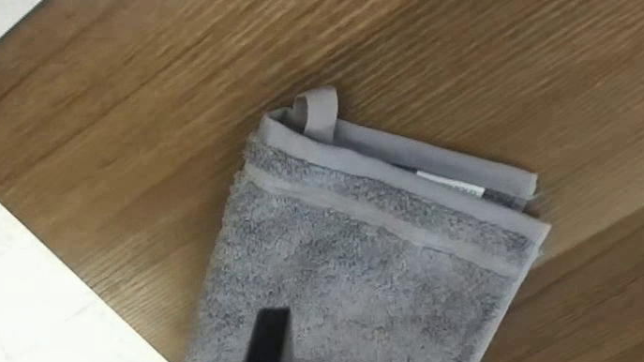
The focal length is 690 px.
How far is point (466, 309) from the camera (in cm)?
43.1
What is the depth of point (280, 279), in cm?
42.4
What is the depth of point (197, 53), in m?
0.366
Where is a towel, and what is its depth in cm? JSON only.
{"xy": [374, 275], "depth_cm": 41.9}
